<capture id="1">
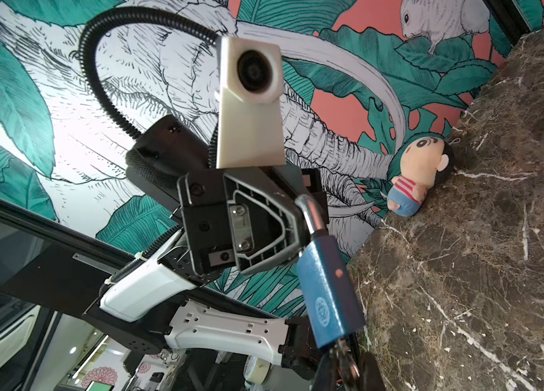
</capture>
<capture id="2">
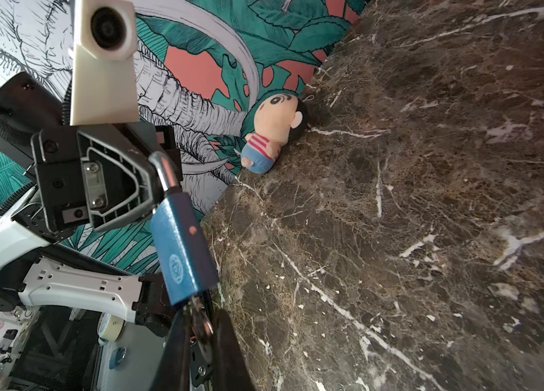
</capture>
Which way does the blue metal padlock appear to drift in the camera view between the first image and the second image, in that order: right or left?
left

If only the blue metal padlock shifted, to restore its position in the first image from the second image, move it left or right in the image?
right

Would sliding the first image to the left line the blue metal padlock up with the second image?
yes

